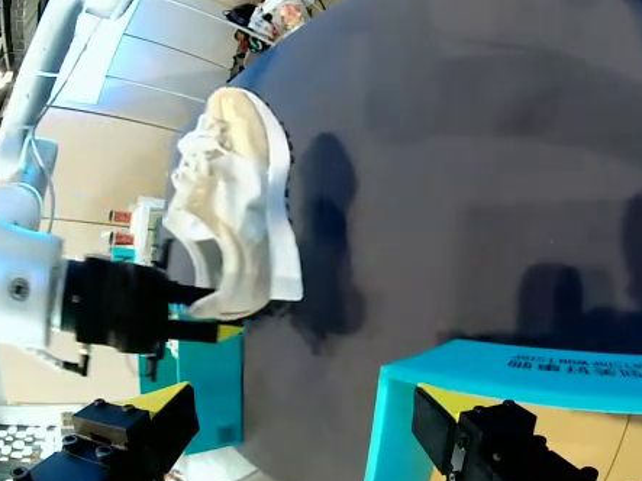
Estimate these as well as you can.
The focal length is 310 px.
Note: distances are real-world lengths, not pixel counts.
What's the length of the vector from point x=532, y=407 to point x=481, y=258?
6.5 inches.

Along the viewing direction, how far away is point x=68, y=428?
93.8 inches.

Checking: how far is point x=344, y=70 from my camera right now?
18.6 inches.

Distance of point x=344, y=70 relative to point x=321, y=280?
14.1 inches.

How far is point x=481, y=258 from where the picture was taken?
11.3 inches.

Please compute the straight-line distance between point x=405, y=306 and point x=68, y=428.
179.9 inches.

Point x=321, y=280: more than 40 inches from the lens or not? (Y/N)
N.

